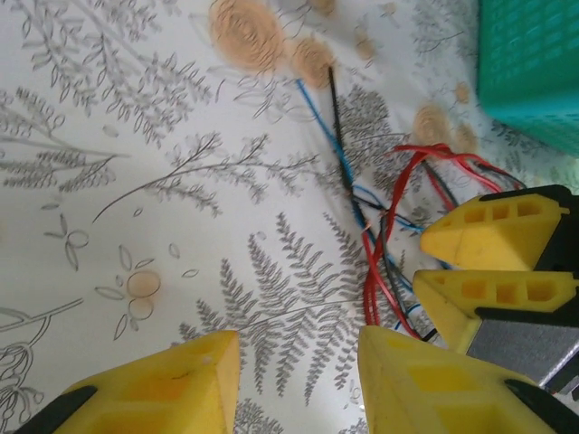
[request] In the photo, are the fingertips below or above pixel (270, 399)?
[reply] above
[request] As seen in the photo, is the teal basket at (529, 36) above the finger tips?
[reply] yes
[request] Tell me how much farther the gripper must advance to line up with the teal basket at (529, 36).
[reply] roughly 20.2 centimeters
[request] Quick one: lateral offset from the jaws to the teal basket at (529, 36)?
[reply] right: 16.1 centimeters
